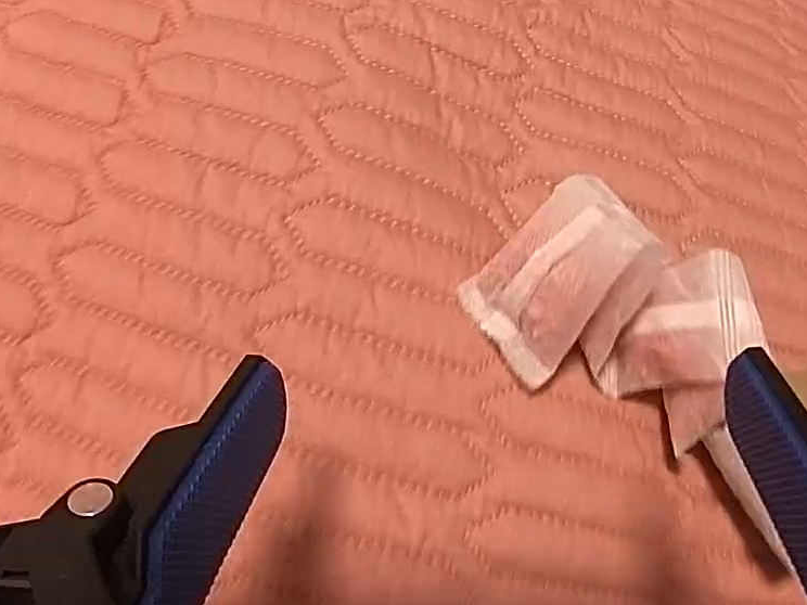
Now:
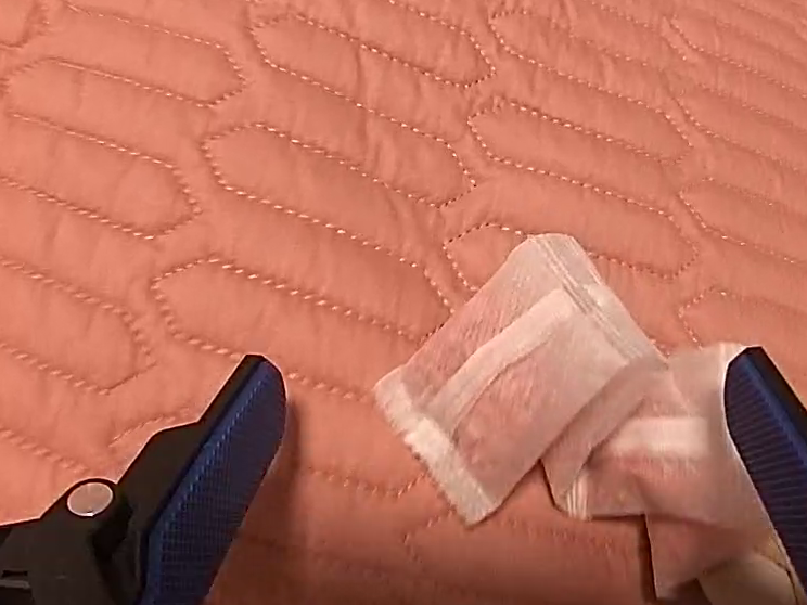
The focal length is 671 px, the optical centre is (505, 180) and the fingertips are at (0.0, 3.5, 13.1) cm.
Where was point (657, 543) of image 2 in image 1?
[673, 414]
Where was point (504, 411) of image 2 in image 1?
[557, 293]
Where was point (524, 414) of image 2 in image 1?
[571, 294]
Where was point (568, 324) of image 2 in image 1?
[601, 227]
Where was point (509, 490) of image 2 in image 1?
[559, 361]
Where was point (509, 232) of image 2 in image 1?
[549, 185]
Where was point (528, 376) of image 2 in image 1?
[574, 264]
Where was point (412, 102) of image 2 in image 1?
[473, 90]
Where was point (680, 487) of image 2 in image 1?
[689, 355]
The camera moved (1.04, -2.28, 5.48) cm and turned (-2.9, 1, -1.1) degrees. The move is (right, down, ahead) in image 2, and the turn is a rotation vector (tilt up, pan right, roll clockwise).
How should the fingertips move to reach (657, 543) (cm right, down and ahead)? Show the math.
In image 1: (673, 414)
Lens distortion: too large to triangulate
Estimated depth ≈ 13.3 cm
Right of the camera ≈ 3.4 cm
Down from the camera ≈ 8.2 cm
Offset = (right, down, depth) - fingertips = (3.4, 8.2, 13.3) - (0.0, 3.5, 13.1) = (3.4, 4.7, 0.2) cm
Between the fingers? no
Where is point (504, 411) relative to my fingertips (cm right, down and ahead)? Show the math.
In image 1: (557, 293)
Lens distortion: small
Corrected for the turn = (557, 293) rotated by (2.9, -1, 1.1) degrees = (543, 259)
Disparity in y = 259 - 411 = -152 px
Pixels from centre = 259 - 180 = 79 px
Depth = (focal length × move down - pixels from centre × move ahead) / disparity = (671 × (-2.28) - 79 × 5.48) / (-152) = (-1529.88 - 432.92) / (-152) = -1962.8 / (-152) = 12.9 cm
Right of the camera ≈ 0.0 cm
Down from the camera ≈ 4.6 cm
Offset = (right, down, depth) - fingertips = (0.0, 4.6, 12.9) - (0.0, 3.5, 13.1) = (0.0, 1.1, -0.2) cm
Between the fingers? maybe
